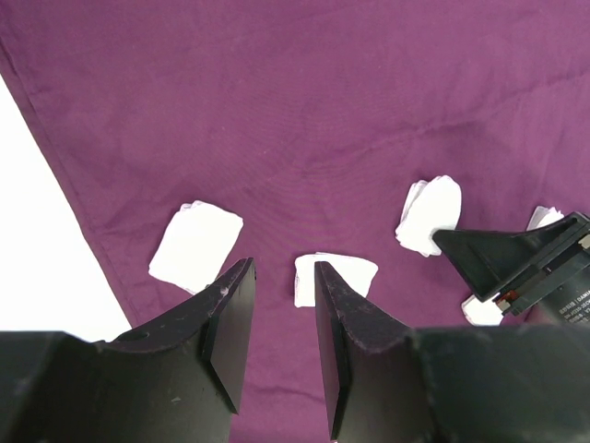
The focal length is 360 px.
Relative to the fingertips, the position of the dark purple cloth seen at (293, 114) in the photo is higher.
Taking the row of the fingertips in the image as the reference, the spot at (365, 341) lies below it.
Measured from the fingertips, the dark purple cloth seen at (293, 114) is 196 mm away.
